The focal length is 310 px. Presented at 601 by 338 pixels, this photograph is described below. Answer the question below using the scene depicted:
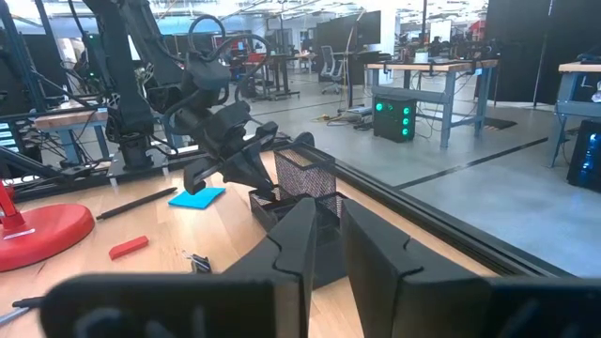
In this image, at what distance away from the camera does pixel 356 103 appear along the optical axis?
4.566 m

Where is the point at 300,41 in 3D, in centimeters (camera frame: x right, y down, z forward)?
(1.7, -194.9, 469.7)

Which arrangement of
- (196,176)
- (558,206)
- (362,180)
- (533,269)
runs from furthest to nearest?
(558,206)
(362,180)
(196,176)
(533,269)

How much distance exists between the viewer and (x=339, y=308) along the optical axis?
30.6 centimetres

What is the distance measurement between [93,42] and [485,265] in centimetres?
73.3

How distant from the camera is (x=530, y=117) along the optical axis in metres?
3.924

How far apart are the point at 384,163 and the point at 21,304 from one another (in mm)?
2751

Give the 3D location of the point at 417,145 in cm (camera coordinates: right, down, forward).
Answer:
(127.0, -23.3, 325.4)

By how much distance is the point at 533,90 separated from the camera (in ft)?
13.689

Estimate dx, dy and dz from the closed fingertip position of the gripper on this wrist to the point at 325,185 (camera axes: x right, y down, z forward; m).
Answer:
(0.026, 0.006, 0.316)

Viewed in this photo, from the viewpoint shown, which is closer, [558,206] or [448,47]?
[558,206]

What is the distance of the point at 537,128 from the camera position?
350.1cm

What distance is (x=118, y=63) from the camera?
1.954ft

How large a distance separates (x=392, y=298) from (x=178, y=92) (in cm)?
50.4

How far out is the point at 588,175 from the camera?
7.267ft

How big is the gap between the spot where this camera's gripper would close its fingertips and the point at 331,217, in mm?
324

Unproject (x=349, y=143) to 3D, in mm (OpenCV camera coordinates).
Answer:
(579, -280, 3467)

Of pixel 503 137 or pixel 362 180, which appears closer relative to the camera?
pixel 362 180

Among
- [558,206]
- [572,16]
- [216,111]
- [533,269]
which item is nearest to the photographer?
[533,269]

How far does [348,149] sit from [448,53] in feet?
4.985

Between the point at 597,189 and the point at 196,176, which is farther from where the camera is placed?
the point at 597,189

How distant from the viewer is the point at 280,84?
15.954 ft

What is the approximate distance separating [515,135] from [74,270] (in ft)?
13.108

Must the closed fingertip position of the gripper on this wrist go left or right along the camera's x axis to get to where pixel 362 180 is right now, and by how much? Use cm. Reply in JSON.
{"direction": "right", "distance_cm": 10.7}

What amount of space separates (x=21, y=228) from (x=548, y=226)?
2.330 meters

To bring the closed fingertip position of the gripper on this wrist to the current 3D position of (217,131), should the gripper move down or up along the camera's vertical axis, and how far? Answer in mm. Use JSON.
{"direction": "up", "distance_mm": 73}

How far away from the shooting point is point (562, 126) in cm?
249.2
